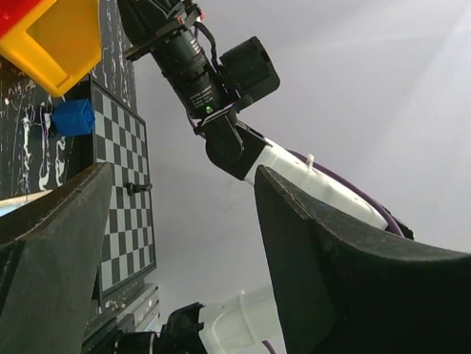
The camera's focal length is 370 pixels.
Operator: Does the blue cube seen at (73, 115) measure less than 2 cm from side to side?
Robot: Nope
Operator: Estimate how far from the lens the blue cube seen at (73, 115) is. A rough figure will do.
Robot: Around 18 in.
